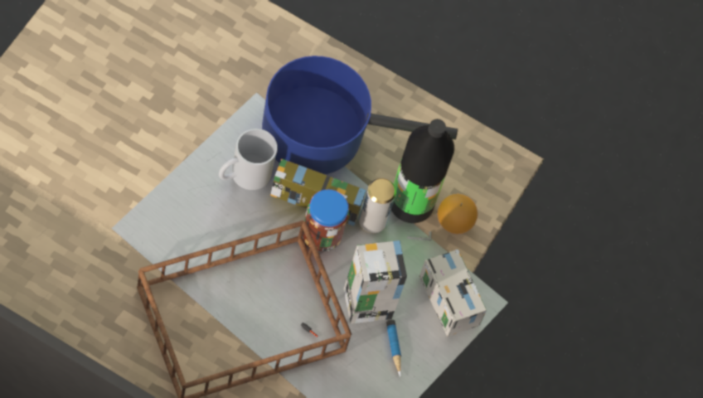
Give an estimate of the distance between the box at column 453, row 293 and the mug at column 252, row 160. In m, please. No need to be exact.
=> approx 0.5 m
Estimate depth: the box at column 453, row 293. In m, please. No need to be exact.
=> It's about 4.4 m away.
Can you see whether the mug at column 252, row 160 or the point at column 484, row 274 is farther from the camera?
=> Looks like the point at column 484, row 274.
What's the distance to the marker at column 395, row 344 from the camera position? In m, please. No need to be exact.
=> Close to 4.4 m.
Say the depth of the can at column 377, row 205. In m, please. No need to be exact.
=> 4.4 m or so.
